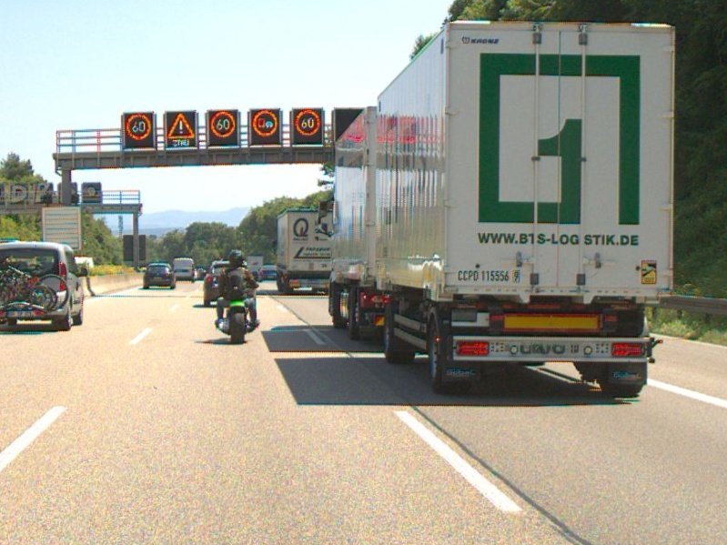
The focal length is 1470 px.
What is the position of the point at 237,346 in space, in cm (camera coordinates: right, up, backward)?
(-215, -120, -2495)

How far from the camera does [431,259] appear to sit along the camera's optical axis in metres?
17.6

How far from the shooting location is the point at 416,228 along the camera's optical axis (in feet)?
62.3

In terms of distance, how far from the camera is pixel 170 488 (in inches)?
376

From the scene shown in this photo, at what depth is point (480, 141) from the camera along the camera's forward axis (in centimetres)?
1573

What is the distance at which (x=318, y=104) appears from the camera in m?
66.3

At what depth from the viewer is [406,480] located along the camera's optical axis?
10.1 metres

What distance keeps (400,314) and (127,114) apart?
46.4 metres

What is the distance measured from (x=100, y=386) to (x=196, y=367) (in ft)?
10.8

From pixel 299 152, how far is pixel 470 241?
170ft

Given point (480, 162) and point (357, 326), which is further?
point (357, 326)

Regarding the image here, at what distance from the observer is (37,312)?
2864cm

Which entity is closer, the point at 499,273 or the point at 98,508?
the point at 98,508

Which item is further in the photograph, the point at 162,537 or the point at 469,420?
the point at 469,420

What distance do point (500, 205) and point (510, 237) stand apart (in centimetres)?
34

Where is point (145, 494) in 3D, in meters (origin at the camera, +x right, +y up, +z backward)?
(-1.40, -1.35, -9.34)

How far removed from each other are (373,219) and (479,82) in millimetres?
8904

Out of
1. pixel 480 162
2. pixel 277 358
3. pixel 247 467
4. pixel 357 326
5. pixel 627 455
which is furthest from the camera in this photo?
pixel 357 326

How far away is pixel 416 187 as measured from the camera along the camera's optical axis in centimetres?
1891

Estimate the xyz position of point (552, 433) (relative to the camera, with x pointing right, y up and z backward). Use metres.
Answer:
(1.64, -1.34, -12.98)

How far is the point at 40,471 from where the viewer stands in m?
10.3

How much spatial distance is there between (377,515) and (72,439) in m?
4.11

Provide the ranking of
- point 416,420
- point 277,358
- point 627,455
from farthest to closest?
point 277,358, point 416,420, point 627,455
